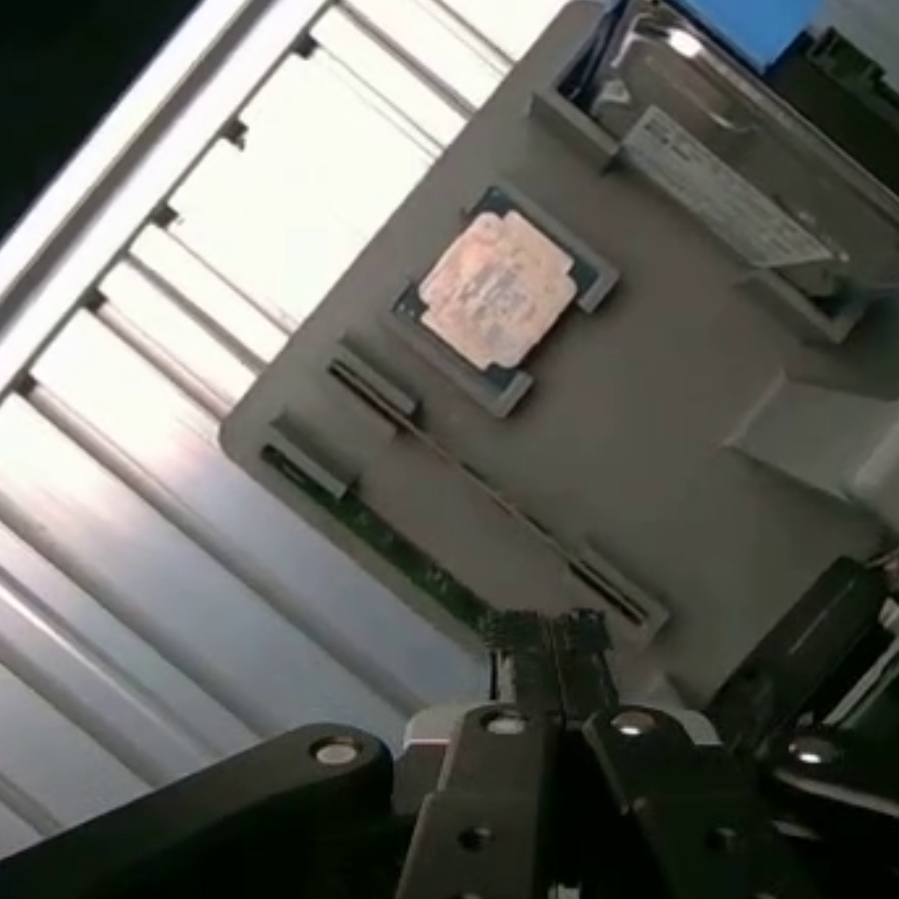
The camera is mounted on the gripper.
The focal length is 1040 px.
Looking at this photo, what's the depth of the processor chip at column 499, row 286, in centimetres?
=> 35.0 cm.
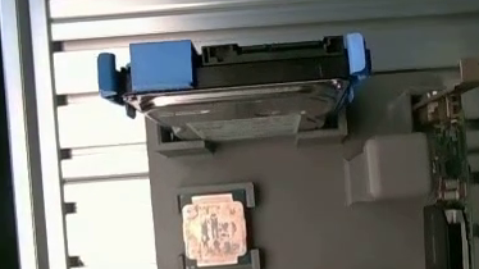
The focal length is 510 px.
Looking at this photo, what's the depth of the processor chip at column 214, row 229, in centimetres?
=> 34.9 cm.
